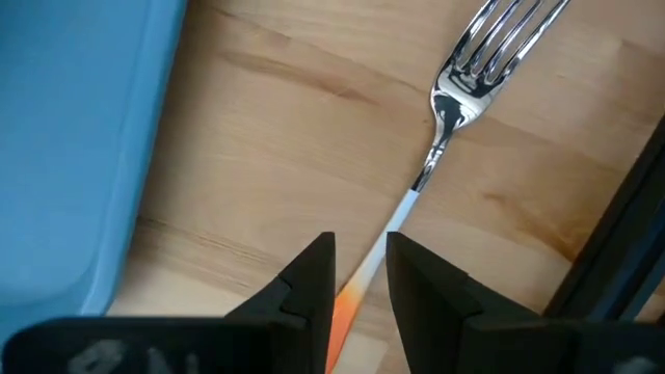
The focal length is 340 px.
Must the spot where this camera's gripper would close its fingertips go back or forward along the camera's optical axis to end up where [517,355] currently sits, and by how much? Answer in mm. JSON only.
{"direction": "back", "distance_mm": 64}

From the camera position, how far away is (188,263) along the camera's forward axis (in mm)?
161

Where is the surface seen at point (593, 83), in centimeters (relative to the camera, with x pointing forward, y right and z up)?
(14.0, 11.1, 4.4)

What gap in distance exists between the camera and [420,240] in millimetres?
158

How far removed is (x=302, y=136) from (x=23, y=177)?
12.5cm

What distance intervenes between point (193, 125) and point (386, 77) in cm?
8.4

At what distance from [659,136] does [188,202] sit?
20.7cm

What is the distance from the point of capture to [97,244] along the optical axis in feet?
0.510

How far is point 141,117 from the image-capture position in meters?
0.121

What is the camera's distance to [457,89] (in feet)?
0.458

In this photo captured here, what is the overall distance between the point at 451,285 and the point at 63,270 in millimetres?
178

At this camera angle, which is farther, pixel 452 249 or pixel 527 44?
pixel 452 249

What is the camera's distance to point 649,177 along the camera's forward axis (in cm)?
14.4

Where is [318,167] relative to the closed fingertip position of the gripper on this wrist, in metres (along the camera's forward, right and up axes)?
(0.040, -0.016, 0.027)

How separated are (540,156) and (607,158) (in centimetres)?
3.0

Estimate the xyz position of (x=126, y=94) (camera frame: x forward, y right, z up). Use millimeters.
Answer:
(139, -85, 39)

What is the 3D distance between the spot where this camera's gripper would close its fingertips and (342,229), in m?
0.048

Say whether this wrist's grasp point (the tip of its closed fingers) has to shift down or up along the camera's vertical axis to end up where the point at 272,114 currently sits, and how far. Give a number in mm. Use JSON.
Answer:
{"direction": "up", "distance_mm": 50}

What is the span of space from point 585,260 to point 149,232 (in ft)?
0.671

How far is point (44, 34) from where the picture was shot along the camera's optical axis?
134 mm

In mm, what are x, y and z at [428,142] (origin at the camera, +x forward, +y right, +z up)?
(147, 42, 20)

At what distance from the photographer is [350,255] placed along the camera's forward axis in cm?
16.0

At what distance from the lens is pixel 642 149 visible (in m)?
0.147
